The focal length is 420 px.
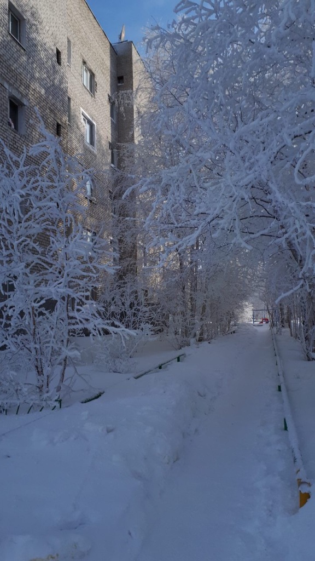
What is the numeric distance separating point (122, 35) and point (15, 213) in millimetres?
21561

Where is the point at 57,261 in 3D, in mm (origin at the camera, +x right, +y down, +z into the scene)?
(-1263, -237, 5320)

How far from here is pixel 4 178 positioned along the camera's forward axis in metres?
4.96

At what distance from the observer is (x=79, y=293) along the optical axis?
16.4ft

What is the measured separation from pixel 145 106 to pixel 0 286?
323 inches

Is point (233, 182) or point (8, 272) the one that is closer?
point (233, 182)

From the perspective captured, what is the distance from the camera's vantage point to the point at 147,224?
4.70 metres

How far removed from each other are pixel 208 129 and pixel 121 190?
34.7 feet

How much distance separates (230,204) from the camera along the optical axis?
3.88 metres

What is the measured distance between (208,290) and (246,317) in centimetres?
2767

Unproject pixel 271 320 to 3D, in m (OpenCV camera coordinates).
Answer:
(7.50, 2.61, 27.81)

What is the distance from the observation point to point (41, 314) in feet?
19.4

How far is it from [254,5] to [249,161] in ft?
4.90

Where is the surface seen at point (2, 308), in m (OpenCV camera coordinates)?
(-1.90, 0.34, 5.18)

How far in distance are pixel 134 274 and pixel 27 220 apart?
21.8 ft

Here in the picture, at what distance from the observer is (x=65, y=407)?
200 inches

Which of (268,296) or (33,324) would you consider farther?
(268,296)

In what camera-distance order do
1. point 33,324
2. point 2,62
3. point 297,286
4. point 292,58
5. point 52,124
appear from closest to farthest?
point 297,286 → point 292,58 → point 33,324 → point 2,62 → point 52,124

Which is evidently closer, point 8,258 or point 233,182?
point 233,182

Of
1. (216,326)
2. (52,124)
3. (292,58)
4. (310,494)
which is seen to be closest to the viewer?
(310,494)

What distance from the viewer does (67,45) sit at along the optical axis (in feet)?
53.3

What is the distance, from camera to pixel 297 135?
402 centimetres

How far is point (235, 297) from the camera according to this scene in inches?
658
